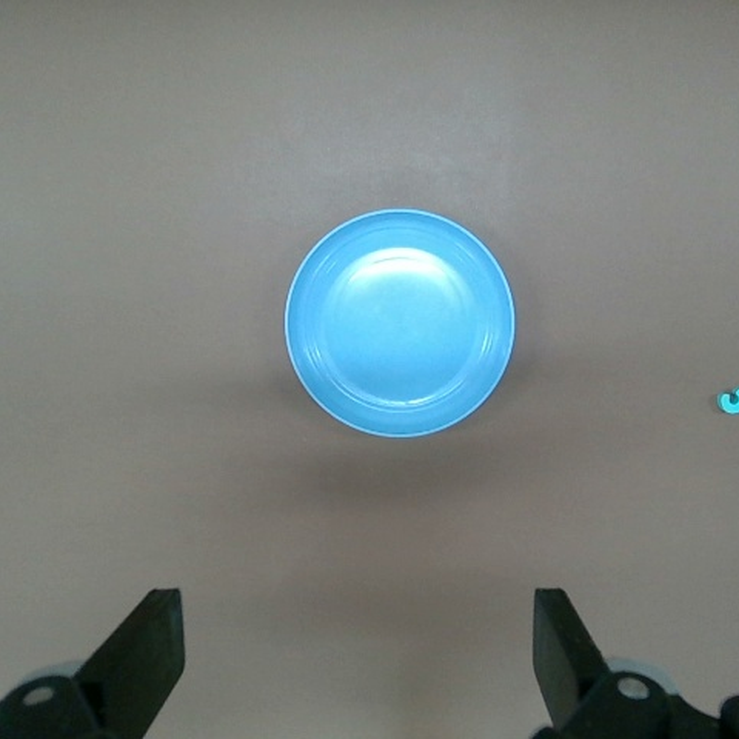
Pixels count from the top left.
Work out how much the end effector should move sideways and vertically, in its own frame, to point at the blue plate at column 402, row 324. 1.4 centimetres to the right / 7.6 centimetres up
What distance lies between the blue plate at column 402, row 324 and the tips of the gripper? 38.7 centimetres
